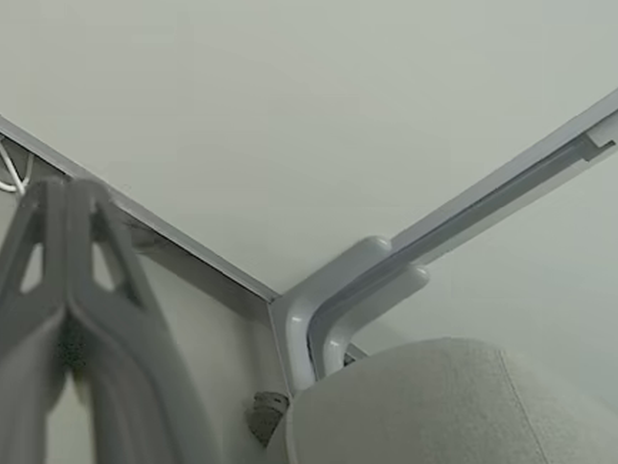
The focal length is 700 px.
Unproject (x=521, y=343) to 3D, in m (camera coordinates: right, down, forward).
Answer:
(0.281, 0.150, 1.128)

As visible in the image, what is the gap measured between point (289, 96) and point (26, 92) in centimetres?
29.0

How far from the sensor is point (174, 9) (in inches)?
27.06

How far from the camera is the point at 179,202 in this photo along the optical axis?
864 mm

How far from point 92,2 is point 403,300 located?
1.924ft

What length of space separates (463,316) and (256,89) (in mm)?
481

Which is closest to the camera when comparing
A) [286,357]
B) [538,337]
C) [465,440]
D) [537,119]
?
[465,440]

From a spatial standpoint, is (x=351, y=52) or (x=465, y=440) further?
(x=351, y=52)

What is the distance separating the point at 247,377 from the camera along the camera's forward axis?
0.970 metres

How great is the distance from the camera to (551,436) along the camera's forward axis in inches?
25.52

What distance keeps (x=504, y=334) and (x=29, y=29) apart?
778mm

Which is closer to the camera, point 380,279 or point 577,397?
point 577,397

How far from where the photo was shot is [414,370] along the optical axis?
28.43 inches

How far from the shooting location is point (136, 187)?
2.744ft

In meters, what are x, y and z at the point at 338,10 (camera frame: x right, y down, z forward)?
(0.031, -0.222, 0.724)

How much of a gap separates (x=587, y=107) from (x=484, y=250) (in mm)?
220

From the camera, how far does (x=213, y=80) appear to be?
753 millimetres

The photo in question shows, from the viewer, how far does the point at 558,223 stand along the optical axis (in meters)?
0.977

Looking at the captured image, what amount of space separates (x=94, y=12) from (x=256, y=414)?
1.742 ft

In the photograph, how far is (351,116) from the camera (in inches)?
32.18

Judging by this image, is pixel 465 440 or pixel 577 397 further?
pixel 577 397

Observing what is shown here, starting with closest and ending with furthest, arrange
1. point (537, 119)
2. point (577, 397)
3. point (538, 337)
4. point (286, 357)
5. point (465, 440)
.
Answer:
point (465, 440) < point (577, 397) < point (537, 119) < point (286, 357) < point (538, 337)

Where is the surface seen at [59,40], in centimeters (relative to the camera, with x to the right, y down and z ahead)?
(-25.2, -19.9, 68.5)
